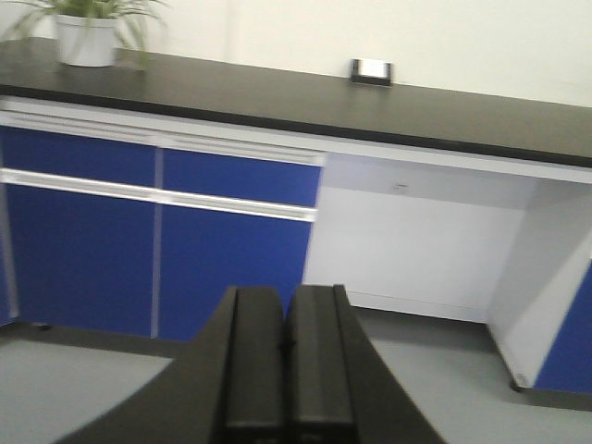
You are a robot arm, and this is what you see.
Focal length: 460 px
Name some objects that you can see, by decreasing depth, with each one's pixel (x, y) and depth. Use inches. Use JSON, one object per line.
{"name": "blue cabinet", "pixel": [567, 366], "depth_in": 49.8}
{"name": "blue cabinet", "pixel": [81, 260], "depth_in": 47.8}
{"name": "blue cabinet", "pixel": [204, 252], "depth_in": 46.7}

